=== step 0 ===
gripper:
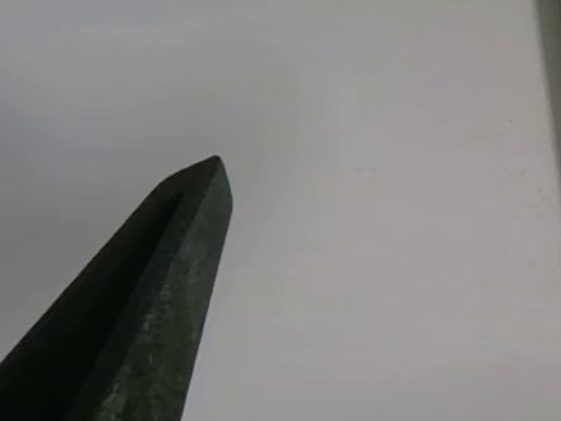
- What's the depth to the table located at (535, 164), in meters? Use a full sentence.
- The table located at (535, 164) has a depth from the camera of 0.297 meters.
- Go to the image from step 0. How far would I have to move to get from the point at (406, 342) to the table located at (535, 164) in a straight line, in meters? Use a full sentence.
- The distance of the point at (406, 342) from the table located at (535, 164) is about 0.081 meters.
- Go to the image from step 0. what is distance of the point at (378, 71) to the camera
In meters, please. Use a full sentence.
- In camera coordinates, the point at (378, 71) has a depth of 0.305 meters.
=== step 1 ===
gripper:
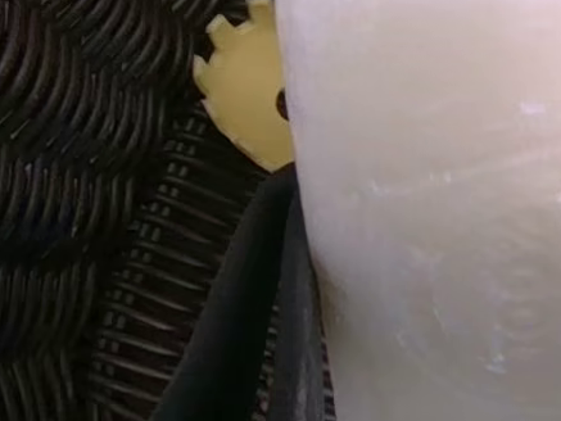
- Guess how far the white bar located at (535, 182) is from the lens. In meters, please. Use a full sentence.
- The white bar located at (535, 182) has a depth from the camera of 0.087 meters.
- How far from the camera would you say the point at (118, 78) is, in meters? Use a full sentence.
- The estimated depth of the point at (118, 78) from the camera is 0.196 meters.
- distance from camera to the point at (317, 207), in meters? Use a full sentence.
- From where the picture was taken, the point at (317, 207) is about 0.096 meters away.
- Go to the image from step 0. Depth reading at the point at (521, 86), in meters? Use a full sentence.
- The estimated depth of the point at (521, 86) from the camera is 0.301 meters.
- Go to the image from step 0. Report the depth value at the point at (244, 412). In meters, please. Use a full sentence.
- Along the camera's viewing axis, the point at (244, 412) is 0.294 meters out.
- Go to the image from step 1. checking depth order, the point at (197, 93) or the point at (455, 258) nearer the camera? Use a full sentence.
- In the comparison between the point at (197, 93) and the point at (455, 258), the closer to the camera is the point at (455, 258).
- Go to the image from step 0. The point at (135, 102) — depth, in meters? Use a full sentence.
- Along the camera's viewing axis, the point at (135, 102) is 0.308 meters out.
